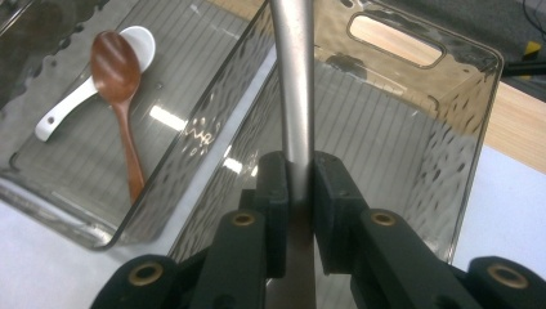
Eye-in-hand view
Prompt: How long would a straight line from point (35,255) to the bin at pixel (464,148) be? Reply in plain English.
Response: Close to 347 mm.

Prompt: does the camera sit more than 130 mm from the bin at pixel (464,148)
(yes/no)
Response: yes

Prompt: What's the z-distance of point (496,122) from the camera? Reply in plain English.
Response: Roughly 288 mm.

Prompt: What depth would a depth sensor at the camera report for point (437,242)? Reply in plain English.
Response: About 185 mm.

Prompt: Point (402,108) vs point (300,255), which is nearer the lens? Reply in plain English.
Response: Point (300,255) is nearer the lens.

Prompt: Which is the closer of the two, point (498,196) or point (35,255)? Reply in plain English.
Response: Point (35,255) is the nearer one.

